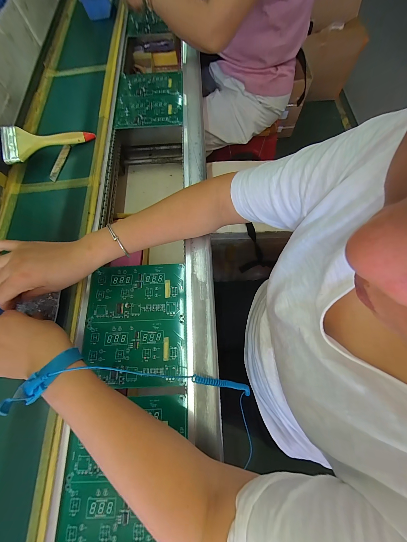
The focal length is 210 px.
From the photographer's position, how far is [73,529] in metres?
0.278

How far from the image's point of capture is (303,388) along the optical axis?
0.787 feet

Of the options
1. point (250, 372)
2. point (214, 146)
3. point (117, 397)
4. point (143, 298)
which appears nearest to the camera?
point (117, 397)

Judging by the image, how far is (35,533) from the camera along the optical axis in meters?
0.269

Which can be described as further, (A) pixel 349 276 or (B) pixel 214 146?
(B) pixel 214 146

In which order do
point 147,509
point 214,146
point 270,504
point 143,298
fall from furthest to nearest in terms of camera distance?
point 214,146 > point 143,298 > point 147,509 > point 270,504

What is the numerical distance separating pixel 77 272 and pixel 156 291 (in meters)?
0.126

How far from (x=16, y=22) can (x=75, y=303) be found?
3.543ft

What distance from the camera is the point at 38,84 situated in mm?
623

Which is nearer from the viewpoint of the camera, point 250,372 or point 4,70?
point 250,372

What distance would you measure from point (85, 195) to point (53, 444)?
43.8cm

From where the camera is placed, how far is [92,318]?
1.215 feet

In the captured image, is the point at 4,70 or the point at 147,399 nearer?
the point at 147,399

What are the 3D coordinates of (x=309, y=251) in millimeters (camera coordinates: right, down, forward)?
(139, -26, 275)

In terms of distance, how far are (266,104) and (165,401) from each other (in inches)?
39.77

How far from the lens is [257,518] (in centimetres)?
17.7

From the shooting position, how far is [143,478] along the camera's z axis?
20.9cm

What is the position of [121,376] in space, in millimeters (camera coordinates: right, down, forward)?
(-131, 168, 337)

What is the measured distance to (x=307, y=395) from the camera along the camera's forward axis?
23.4cm

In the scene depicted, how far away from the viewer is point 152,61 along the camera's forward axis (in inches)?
34.37

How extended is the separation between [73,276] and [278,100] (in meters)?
0.942

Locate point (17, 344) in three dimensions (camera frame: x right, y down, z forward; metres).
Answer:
(-0.226, 0.090, 0.256)

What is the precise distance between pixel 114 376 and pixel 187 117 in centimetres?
58.5
